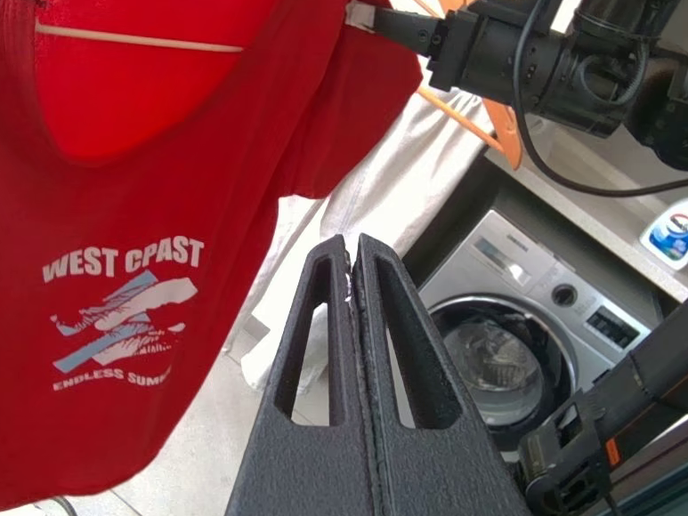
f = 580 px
### Compute the depth of the spot at (244,162) in camera coordinates. (in centimeters) Answer in JSON.
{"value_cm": 41.3}

### How far back from the lens is the spot at (224,42)? (in centimeters) Answer in JSON.
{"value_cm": 34.9}

### how far the spot at (618,428) from the spot at (655,52)
(in centimeters) Answer in JSON.
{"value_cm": 35.1}

### how far between the spot at (507,18) and the spot at (224,42)
(in centimeters) Answer in JSON.
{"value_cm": 18.3}

### How much distance separates the camera from the spot at (618,428)? (in centimeters) Answer in JSON.
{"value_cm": 57.1}

